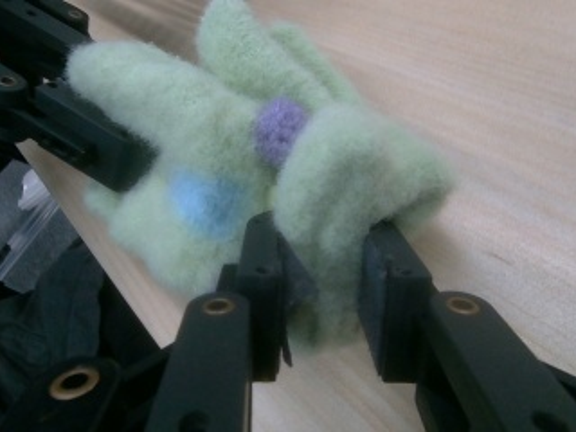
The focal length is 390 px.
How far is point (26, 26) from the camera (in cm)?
14.1
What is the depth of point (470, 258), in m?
0.116
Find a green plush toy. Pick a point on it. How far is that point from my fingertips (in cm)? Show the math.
Where the fingertips would meet: at (311, 238), depth ≈ 11.2 cm
Green plush toy: at (265, 134), depth ≈ 9.2 cm
Forward = object depth − fingertip depth = 9.2 − 11.2 = -2.0 cm
Right of the fingertips ≈ -1.2 cm
Down from the fingertips ≈ -2.6 cm
Straight-line distance = √(forward² + right² + down²) = √((-2.0)² + (-1.2)² + (-2.6)²) = 3.5 cm
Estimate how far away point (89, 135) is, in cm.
12.1
